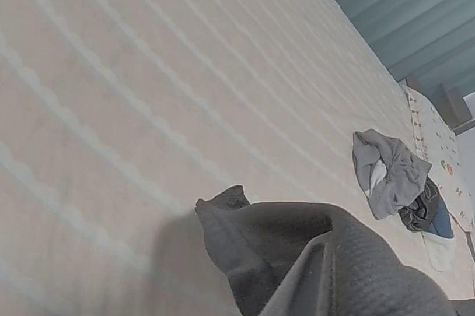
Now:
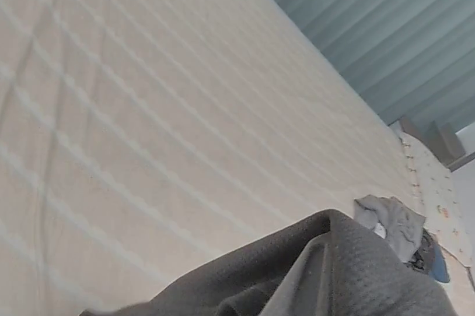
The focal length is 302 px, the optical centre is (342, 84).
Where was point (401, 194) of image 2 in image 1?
[405, 139]
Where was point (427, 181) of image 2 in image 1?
[432, 136]
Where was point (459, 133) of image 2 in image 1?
[467, 98]
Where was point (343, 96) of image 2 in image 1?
[349, 36]
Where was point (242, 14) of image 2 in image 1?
out of view
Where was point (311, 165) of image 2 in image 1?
[309, 84]
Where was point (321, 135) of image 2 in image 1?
[323, 61]
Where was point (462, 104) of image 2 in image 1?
[472, 67]
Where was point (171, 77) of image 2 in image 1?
out of view
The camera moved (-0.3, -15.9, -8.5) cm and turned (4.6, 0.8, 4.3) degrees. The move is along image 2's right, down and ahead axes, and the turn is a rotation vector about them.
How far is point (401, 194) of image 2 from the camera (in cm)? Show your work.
Match in image 1: (405, 139)
Lens distortion: too large to triangulate
Depth ≈ 123.1 cm
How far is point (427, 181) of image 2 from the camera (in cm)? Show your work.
Match in image 1: (432, 136)
Lens distortion: too large to triangulate
Depth ≈ 139.8 cm
